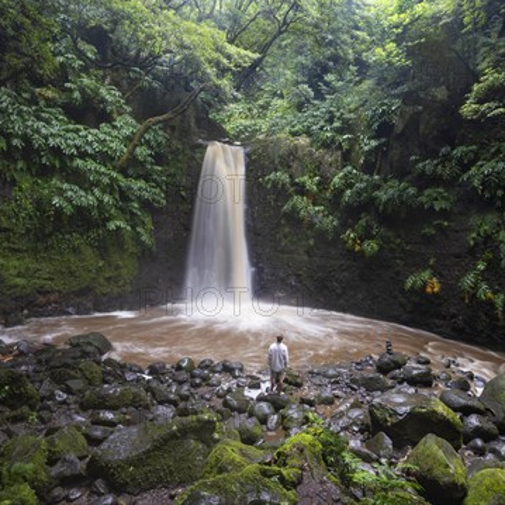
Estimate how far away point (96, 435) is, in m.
4.551
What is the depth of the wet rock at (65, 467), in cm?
384.0
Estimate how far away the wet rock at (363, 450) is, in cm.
466.4
